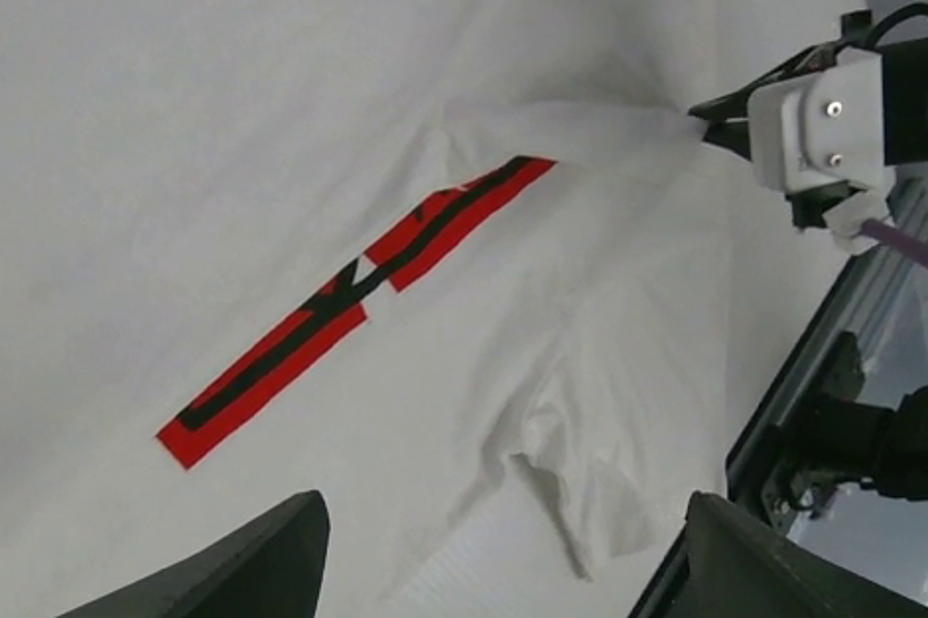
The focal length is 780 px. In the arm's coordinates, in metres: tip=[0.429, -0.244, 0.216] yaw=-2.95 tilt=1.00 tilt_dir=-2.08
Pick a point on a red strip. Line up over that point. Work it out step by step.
Red strip: at (351, 304)
Going straight down, the gripper lands at: (145, 393)
Gap right in the picture ≈ 0.089 m
Gap up in the picture ≈ 0.029 m
Picture right, in the arm's axes = (cos(yaw), sin(yaw)) = (cos(-2.95), sin(-2.95)) = (-0.982, -0.190)
Picture up, in the arm's axes = (-sin(yaw), cos(yaw)) = (0.190, -0.982)
Move = gap right × picture right + gap up × picture up = 0.089 × (-0.982, -0.190) + 0.029 × (0.190, -0.982) = (-0.082, -0.045) m
Goal = tip + move = (0.429, -0.244) + (-0.082, -0.045) = (0.347, -0.289) m
Length of the move = √((-0.082)² + (-0.045)²) = 0.094 m
Already lined up (within 0.02 m)? 0.094 ≥ 0.02, so no
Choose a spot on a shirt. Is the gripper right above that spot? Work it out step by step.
Shirt: at (272, 168)
Going straight down, the gripper lands at: (145, 393)
Gap right in the picture ≈ 0.054 m
Gap up in the picture ≈ 0.083 m
Picture right, in the arm's axes = (cos(yaw), sin(yaw)) = (cos(-2.95), sin(-2.95)) = (-0.982, -0.190)
Picture up, in the arm's axes = (-sin(yaw), cos(yaw)) = (0.190, -0.982)
Move = gap right × picture right + gap up × picture up = 0.054 × (-0.982, -0.190) + 0.083 × (0.190, -0.982) = (-0.037, -0.092) m
Goal = tip + move = (0.429, -0.244) + (-0.037, -0.092) = (0.392, -0.336) m
Length of the move = √((-0.037)² + (-0.092)²) = 0.099 m
Lined up (within 0.02 m)? 0.099 ≥ 0.02, so no
